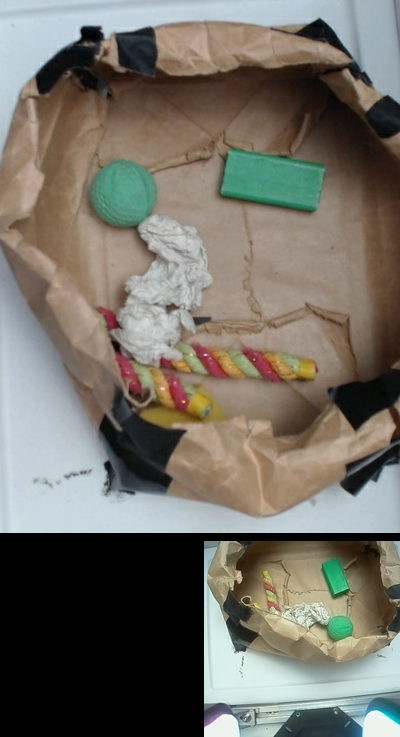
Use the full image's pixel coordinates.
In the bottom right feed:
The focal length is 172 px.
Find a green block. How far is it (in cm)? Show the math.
Position in the image: (335, 577)
Edges: (329, 560), (342, 594)
Size in the image = √((342 - 329)² + (594 - 560)²) = 36 px
True size ≈ 6.6 cm
Distance from the camera = focal length × true size / size in the image = 172 × 6.6 / 36 = 31.5 cm
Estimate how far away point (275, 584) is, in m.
0.305
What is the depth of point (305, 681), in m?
0.285
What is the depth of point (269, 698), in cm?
28.3
